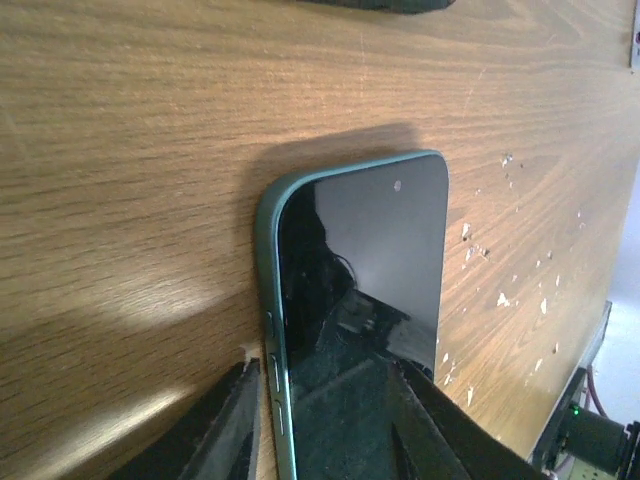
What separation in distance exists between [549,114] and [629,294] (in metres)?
0.64

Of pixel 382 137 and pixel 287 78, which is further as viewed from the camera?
pixel 382 137

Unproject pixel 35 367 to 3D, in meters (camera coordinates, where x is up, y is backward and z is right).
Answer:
(-0.020, -0.063, -0.046)

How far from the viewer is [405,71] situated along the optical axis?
11.6 centimetres

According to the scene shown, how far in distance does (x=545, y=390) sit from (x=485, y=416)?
0.20m

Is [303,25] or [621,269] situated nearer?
[303,25]

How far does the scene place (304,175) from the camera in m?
0.09

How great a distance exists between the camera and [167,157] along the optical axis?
0.232 feet

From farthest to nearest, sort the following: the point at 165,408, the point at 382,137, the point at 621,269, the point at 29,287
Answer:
the point at 621,269 → the point at 382,137 → the point at 165,408 → the point at 29,287

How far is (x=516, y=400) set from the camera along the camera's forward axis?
0.32 m

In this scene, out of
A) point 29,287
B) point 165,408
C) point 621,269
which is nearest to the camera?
point 29,287

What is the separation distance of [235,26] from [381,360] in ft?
0.33

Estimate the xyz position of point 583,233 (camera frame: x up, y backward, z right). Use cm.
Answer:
(1.0, -37.4, 25.5)

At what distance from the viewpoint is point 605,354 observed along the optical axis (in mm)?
742

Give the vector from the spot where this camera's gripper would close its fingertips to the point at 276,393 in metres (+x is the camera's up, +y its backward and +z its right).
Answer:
(-0.004, -0.004, -0.011)

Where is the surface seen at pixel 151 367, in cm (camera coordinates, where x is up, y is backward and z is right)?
(-2.4, -7.7, -3.3)

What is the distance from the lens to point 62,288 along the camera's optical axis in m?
0.06

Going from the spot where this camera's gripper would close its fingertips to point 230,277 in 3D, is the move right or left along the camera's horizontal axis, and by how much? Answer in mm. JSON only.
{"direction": "left", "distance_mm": 20}

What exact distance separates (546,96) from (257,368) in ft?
0.70

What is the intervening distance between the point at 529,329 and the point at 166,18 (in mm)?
318

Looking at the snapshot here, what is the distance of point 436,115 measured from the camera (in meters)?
0.13

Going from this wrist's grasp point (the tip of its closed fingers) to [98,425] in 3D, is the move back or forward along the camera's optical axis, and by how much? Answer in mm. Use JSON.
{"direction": "back", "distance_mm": 23}

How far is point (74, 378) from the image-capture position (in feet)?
0.22

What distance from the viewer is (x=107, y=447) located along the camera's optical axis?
0.07 m

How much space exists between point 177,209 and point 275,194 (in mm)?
20

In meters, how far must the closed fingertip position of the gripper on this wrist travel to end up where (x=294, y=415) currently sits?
0.01

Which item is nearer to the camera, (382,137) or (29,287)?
(29,287)
